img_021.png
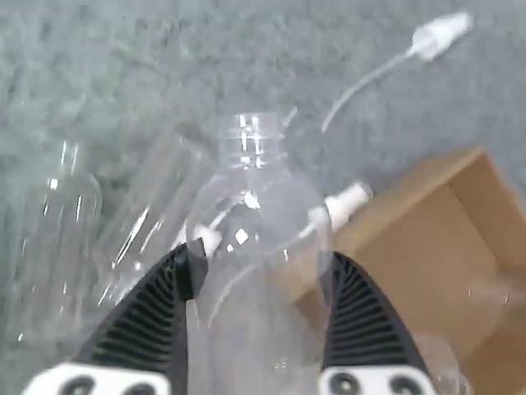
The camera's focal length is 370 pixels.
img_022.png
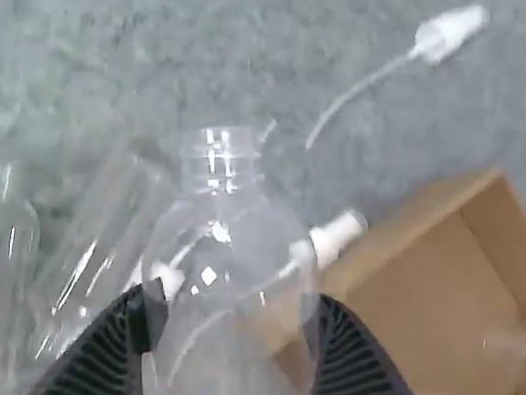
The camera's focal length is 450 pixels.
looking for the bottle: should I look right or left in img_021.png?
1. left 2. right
1. left

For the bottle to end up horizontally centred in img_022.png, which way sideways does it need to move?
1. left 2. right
2. right

